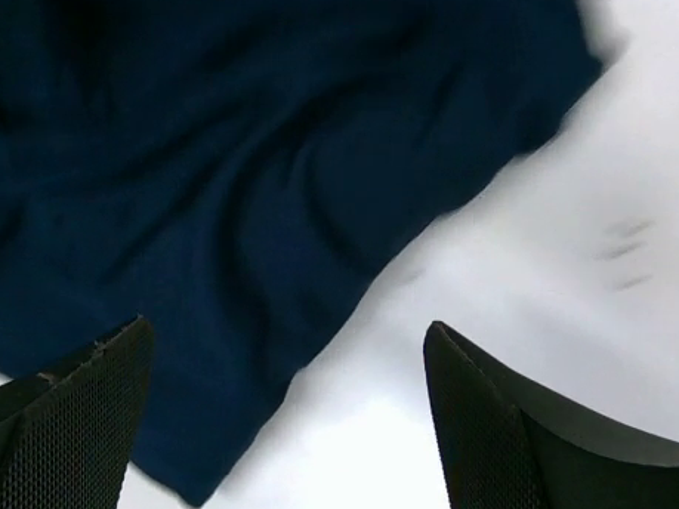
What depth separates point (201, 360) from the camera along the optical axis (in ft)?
0.812

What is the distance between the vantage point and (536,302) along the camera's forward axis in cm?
24.4

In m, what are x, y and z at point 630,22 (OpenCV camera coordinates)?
(0.107, -0.085, 0.217)

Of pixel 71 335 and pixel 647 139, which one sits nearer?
pixel 647 139

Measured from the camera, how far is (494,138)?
0.220m

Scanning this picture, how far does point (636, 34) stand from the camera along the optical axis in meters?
0.218

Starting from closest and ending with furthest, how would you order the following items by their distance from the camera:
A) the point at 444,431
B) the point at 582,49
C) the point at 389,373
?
the point at 444,431
the point at 582,49
the point at 389,373

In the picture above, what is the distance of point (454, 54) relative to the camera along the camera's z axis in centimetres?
22.0

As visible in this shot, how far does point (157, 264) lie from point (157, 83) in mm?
74

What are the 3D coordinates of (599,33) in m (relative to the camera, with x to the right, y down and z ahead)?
(0.096, -0.082, 0.219)

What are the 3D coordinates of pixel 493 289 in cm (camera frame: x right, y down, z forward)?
(6.4, 1.4, 24.5)

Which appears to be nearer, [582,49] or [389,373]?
[582,49]

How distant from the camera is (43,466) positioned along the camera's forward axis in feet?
0.287

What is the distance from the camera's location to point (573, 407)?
9.3 centimetres

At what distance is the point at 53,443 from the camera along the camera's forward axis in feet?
0.298

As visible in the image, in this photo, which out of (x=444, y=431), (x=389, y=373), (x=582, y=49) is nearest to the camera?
(x=444, y=431)

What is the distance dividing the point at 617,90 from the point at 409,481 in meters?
0.187

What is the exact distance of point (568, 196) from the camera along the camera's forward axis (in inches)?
9.18

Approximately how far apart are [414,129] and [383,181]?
23 millimetres

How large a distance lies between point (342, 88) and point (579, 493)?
0.609ft

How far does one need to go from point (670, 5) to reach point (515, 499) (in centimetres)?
20.5

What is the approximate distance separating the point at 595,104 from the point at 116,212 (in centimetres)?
19.7

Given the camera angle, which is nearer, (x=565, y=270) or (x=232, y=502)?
(x=565, y=270)
